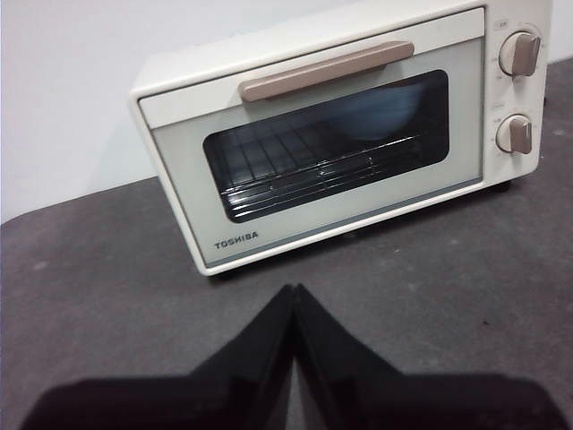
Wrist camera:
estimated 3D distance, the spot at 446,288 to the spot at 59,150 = 0.640 m
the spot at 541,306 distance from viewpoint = 0.314 m
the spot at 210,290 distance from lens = 0.419 m
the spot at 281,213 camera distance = 0.386 m
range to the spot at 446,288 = 0.353 m
